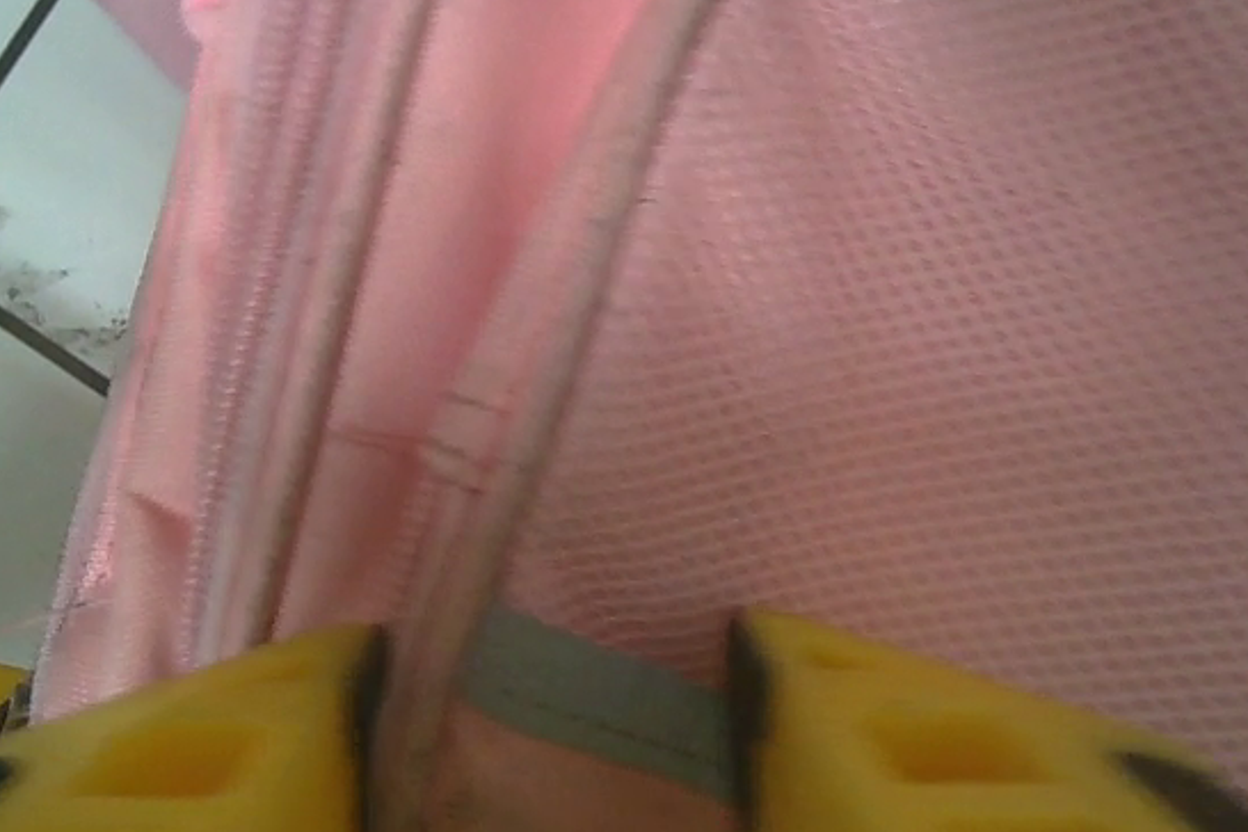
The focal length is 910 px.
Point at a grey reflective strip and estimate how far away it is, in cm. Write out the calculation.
Pixel: (570, 693)
Endpoints: (473, 655), (727, 753)
Span in pixels = √((727 - 473)² + (753 - 655)²) = 272 px
Physical span ≈ 2.6 cm
Depth = focal length × physical span / span in pixels = 910 × 2.6 / 272 = 8.7 cm
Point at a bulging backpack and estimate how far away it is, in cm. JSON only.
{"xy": [716, 197], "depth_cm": 9.3}
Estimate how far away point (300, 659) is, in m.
0.080
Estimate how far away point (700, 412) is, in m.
0.090
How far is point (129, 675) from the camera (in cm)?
10.8
